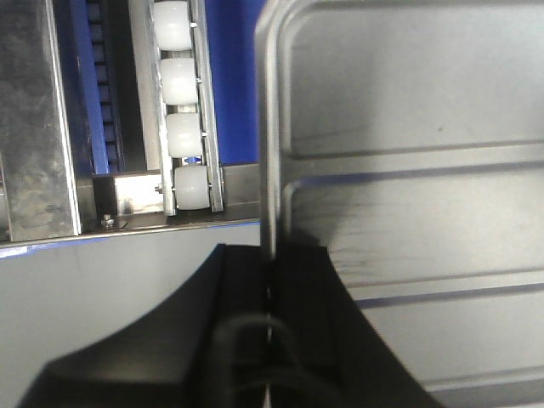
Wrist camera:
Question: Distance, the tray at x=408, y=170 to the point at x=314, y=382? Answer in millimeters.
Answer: About 72 mm apart.

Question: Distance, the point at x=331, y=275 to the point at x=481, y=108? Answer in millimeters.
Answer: About 65 mm apart.

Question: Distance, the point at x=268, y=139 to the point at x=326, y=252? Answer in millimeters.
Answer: About 33 mm apart.

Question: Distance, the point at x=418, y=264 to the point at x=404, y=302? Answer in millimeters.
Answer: About 14 mm apart.

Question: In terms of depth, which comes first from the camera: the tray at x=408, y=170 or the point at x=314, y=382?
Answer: The nearer one is the point at x=314, y=382.

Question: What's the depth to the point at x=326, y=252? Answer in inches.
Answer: I'd estimate 4.3 in.

